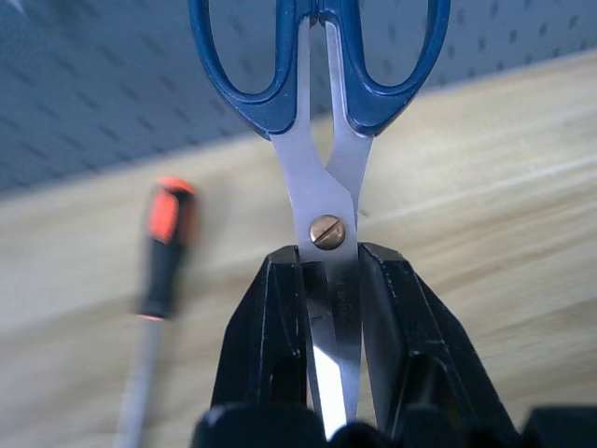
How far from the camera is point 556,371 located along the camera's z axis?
171 mm

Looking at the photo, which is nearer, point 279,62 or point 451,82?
point 279,62

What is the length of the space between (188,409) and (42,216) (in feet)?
0.549

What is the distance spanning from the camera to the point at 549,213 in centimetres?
21.1

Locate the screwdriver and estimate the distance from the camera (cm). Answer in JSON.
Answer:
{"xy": [164, 247], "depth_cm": 20.3}

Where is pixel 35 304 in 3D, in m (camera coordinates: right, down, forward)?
(-0.155, 0.046, 0.214)

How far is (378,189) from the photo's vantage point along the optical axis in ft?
0.756

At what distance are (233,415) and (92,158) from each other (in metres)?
0.257

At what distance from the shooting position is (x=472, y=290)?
0.639 ft

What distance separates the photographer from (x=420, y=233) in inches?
8.38

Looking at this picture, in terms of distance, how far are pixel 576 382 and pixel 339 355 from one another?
0.468 feet

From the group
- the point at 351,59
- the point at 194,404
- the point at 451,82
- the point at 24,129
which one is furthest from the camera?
the point at 451,82

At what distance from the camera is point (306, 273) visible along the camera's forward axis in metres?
0.096

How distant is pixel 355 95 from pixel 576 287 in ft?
0.573

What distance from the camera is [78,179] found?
26.1 centimetres

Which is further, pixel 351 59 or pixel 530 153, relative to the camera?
pixel 530 153

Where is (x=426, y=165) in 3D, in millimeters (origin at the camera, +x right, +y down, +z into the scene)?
(83, -39, 236)

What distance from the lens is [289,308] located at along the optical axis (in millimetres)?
72
